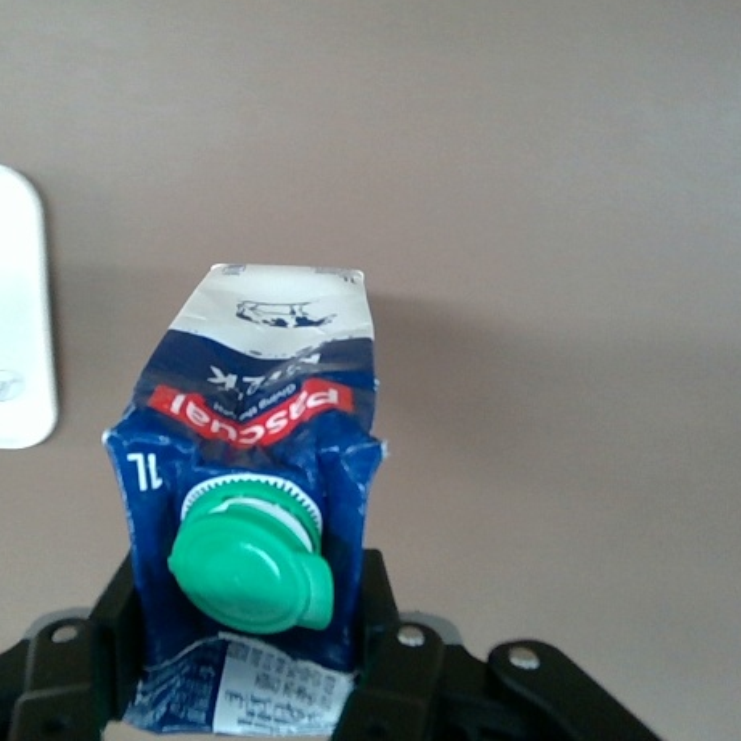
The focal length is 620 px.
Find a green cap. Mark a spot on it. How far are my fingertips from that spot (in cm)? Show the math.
Where the fingertips would meet: pixel (258, 584), depth: about 16.4 cm
Green cap: pixel (248, 563), depth: about 11.4 cm
Ahead = object depth - fingertip depth = 11.4 - 16.4 = -5.0 cm
Right of the fingertips: about 0.1 cm
Down from the fingertips: about -2.2 cm
Distance = sqrt(ahead^2 + right^2 + down^2) = sqrt((-5.0)^2 + 0.1^2 + (-2.2)^2) = 5.5 cm
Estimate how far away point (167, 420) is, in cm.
12.6
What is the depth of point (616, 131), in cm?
44.1
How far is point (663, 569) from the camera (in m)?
0.54
